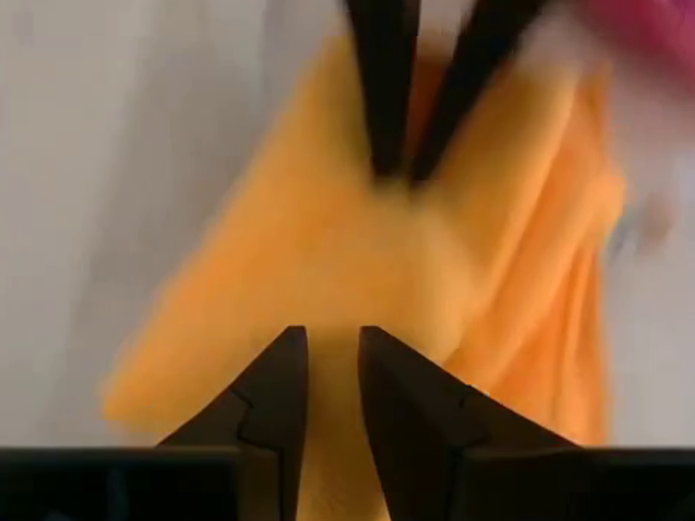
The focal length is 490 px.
[request] Quick one: the point at x=81, y=361 or the point at x=664, y=262, which is farther out from the camera?
[reply] The point at x=664, y=262
[request] how far away is the point at x=634, y=346 from the camera in this shot
In inches, please.
[reply] Approximately 6.7 inches
[request] Give the depth of the point at x=436, y=171 relative to the camera. In inches, please.
[reply] Approximately 5.9 inches
[request] Which is farther from the spot the photo was taken from, the point at x=269, y=436 or the point at x=83, y=388?
[reply] The point at x=83, y=388
[request] Estimate the distance from the camera to the point at x=515, y=359. In inches, please.
[reply] Approximately 5.4 inches
[request] how far is the point at x=83, y=388 from the point at x=664, y=262 in real life
In inches, please.
[reply] Approximately 7.8 inches
[request] What distance separates the point at x=81, y=361 from the point at x=436, y=171 (inches)?
[reply] Approximately 4.6 inches
